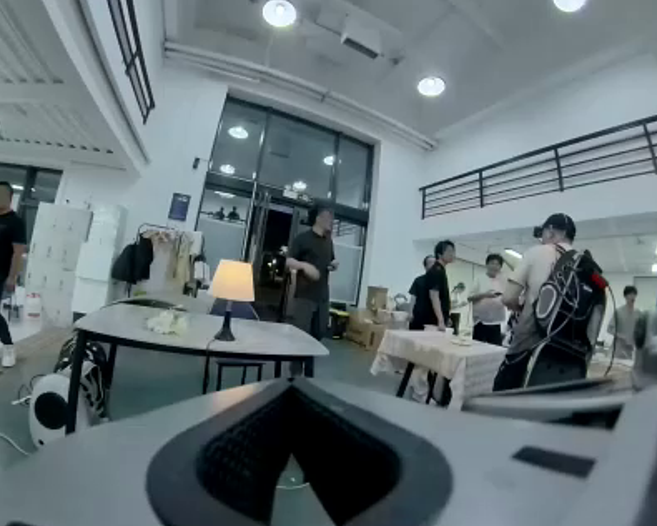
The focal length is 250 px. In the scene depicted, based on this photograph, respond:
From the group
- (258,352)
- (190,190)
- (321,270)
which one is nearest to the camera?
(258,352)

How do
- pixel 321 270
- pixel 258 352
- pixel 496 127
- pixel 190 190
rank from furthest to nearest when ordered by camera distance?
pixel 496 127 > pixel 190 190 > pixel 321 270 > pixel 258 352

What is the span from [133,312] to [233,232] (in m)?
3.258

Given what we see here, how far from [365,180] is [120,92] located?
486.1 cm

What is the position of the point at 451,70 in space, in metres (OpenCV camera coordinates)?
(2.449, -3.555, 3.926)

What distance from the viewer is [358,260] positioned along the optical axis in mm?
5490

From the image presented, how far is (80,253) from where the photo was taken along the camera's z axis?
257.2cm

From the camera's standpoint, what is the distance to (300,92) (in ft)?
14.583

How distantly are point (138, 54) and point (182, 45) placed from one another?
1.373 m

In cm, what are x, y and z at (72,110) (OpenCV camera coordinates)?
(-296.6, -185.1, 176.5)

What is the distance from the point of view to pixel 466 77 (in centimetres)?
396.2

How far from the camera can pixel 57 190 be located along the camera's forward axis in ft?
8.509

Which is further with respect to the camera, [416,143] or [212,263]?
[416,143]

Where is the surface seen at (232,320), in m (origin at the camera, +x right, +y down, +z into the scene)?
(-0.602, 0.370, 1.492)

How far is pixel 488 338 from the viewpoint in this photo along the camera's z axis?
2.740 m

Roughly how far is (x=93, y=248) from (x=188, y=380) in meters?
2.599

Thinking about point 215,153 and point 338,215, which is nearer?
point 215,153

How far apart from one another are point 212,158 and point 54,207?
279.0 centimetres

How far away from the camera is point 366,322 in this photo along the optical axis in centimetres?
455.7

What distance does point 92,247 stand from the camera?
2666 millimetres

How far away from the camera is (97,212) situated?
2.757 meters

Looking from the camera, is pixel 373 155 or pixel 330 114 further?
pixel 373 155

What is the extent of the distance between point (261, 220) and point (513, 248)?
16.919 ft
